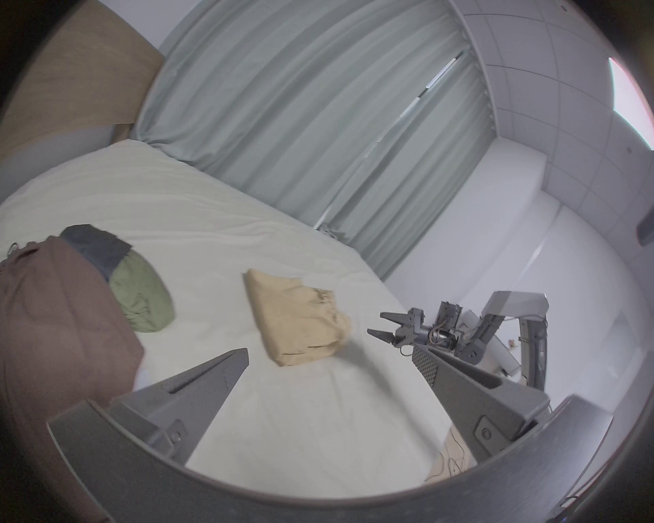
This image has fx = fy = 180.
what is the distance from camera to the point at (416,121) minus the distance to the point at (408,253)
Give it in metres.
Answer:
-1.078 m.
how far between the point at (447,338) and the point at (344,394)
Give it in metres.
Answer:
Around 0.268 m.
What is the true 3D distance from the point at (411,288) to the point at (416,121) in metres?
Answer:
I'd say 1.825 m.
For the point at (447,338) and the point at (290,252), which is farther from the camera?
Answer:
The point at (290,252) lies farther out.
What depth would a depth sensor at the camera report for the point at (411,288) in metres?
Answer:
I'd say 2.099 m.
